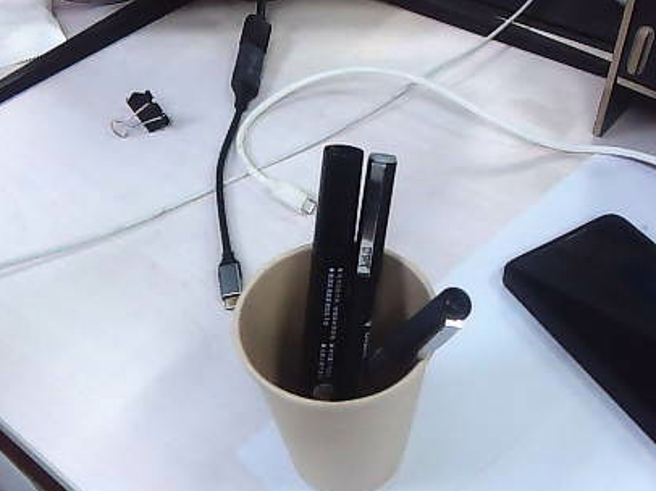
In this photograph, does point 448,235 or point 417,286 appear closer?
point 417,286

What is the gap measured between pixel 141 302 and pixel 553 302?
21.7 centimetres

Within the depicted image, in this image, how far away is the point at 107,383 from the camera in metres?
0.365

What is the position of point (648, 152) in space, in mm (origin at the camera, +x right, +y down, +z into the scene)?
(200, -58, 457)

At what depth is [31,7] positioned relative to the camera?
1.982 ft

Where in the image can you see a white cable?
(472, 105)

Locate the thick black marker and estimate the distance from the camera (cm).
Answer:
[333, 257], 27.8 cm

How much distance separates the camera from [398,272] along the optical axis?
0.941 ft

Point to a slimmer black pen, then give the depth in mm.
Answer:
[375,249], 277 mm

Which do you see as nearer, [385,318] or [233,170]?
[385,318]

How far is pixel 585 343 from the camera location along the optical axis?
35.1cm

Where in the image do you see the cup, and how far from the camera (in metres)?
(343, 409), 0.243 metres

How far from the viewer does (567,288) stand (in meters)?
0.373

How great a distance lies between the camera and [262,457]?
1.087 feet

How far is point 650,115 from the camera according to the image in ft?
1.575

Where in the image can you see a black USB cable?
(223,176)

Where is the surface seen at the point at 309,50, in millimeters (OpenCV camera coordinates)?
(-14, -147, 558)

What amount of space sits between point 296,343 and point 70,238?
192 mm

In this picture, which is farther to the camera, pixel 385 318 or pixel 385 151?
pixel 385 151

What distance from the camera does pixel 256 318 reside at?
281mm

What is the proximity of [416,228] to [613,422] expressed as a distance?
151mm

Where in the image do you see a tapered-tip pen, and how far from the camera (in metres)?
(416, 335), 0.237 metres

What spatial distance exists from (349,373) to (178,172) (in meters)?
0.229
